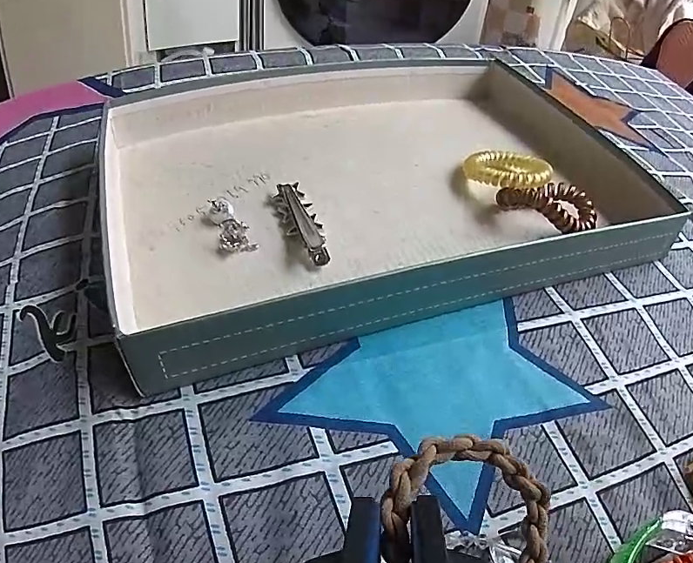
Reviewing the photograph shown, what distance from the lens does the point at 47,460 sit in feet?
0.564

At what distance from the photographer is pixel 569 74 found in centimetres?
49.1

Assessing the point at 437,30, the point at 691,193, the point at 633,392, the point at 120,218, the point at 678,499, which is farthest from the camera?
the point at 437,30

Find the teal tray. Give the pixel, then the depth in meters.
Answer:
(388, 303), 0.210 meters

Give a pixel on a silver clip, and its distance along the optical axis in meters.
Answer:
(298,224), 0.256 meters

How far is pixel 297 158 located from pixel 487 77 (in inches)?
7.27

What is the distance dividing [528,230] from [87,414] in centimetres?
23.3

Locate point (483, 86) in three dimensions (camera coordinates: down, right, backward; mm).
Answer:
(-160, 105, -404)

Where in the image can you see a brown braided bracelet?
(505, 463)

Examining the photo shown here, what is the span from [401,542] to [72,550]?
11.9cm

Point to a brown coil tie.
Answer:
[553,206]

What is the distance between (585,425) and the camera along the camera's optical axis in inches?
7.62

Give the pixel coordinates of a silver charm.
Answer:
(231, 228)

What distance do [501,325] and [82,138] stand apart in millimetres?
309

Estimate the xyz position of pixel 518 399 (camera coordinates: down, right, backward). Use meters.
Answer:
(0.046, 0.068, -0.201)

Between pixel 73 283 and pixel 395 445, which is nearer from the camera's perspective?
pixel 395 445

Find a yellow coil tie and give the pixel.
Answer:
[505,169]

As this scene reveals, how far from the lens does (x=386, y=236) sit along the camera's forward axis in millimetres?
265

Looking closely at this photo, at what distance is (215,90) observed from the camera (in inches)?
13.08

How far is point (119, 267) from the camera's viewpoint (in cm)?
22.4

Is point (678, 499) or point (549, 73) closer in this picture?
point (678, 499)

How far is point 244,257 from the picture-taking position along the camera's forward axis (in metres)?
0.249

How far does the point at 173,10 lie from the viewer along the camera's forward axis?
1.163 meters
